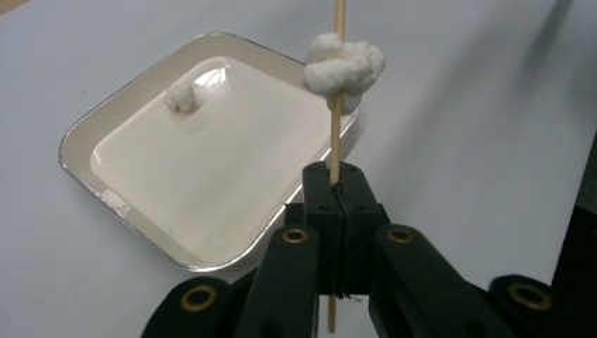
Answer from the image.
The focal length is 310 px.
Find the distance between the surface at (189, 133) and the tray at (76, 133).
=> ~70 millimetres
For this image, determine the depth of the surface at (489, 241).
=> ~161 millimetres
How distant is the surface at (328, 75) from the surface at (371, 272)?
=> ~55 millimetres
is the tray at (76, 133) further away than 300 millimetres from cam
Reply YES or NO.
=> NO
the depth at the surface at (448, 162)?
=> ~189 millimetres
